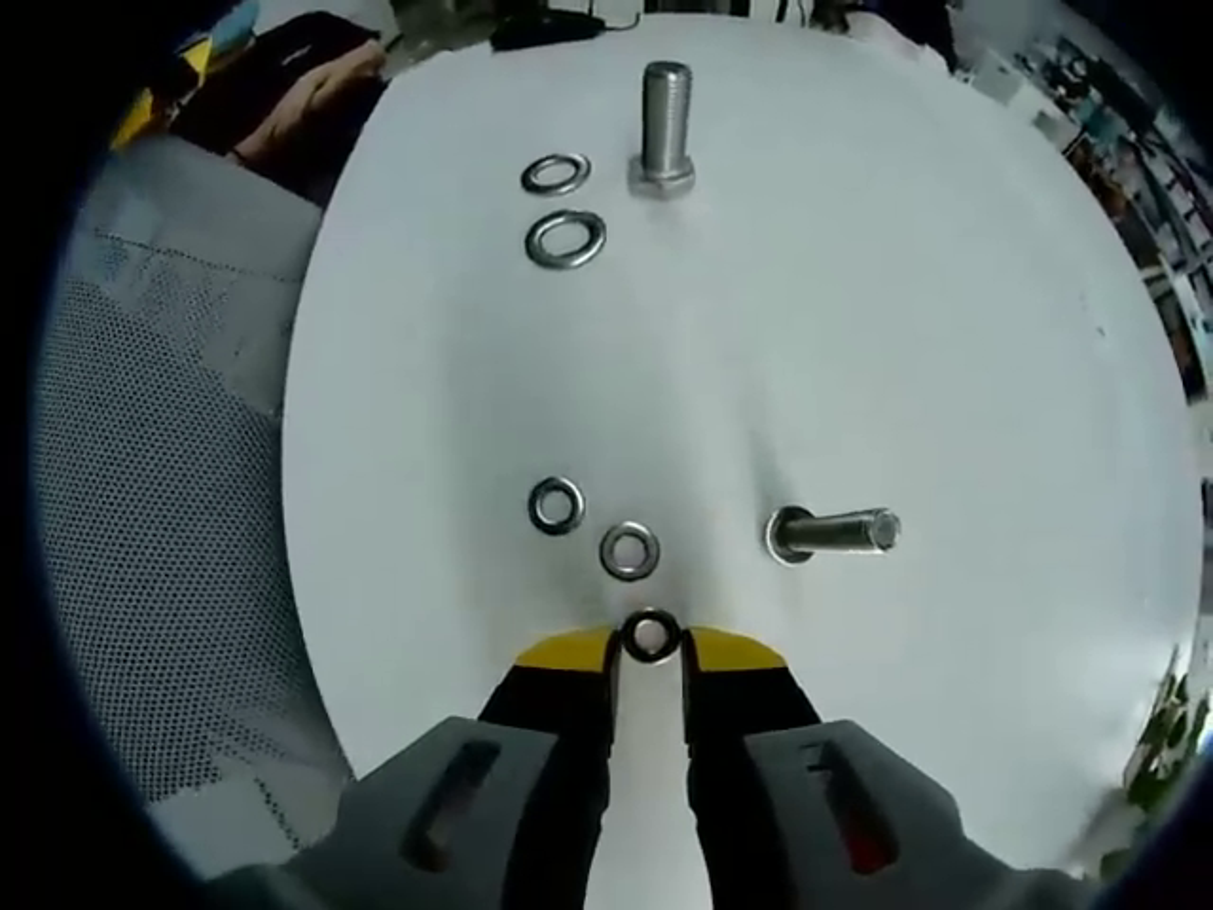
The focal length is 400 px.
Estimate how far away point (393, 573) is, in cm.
13.1
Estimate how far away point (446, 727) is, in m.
0.055
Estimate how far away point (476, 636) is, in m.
0.126
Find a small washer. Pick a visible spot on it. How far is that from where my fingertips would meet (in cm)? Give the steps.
Where the fingertips would meet: at (666, 616), depth ≈ 12.8 cm
Small washer: at (630, 529), depth ≈ 13.3 cm
Ahead = object depth − fingertip depth = 13.3 − 12.8 = 0.5 cm
Right of the fingertips ≈ -1.2 cm
Down from the fingertips ≈ -3.0 cm
Total distance = √(ahead² + right² + down²) = √(0.5² + (-1.2)² + (-3.0)²) = 3.3 cm
